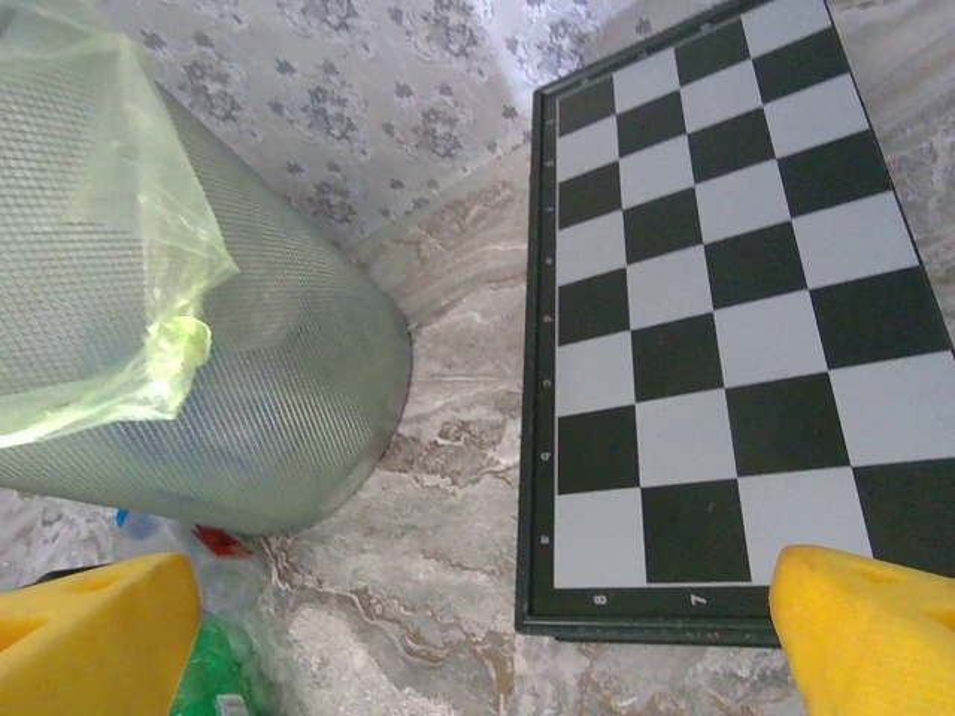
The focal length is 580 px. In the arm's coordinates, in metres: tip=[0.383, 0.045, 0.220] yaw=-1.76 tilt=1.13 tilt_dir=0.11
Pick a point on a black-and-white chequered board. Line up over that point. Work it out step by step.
Black-and-white chequered board: pixel (740, 387)
Where the gripper would land: (752, 678)
Offset right in the picture ~ 0.032 m (measured in the arm's xy plane; from this camera angle, the point appears left of the landing spot)
Offset up in the picture ~ 0.105 m
Picture right, in the arm's axes = (cos(yaw), sin(yaw)) = (cos(-1.76), sin(-1.76)) = (-0.188, -0.982)
Picture up, in the arm's axes = (-sin(yaw), cos(yaw)) = (0.982, -0.188)
Move = offset right * picture right + offset up * picture up = 0.032 * (-0.188, -0.982) + 0.105 * (0.982, -0.188) = (0.097, -0.051) m
New position = tip + move = (0.383, 0.045) + (0.097, -0.051) = (0.480, -0.006) m
Distance to move = sqrt(0.097**2 + (-0.051)**2) = 0.110 m
Lined up to begin with (within 0.02 m)? 0.110 >= 0.02, so no
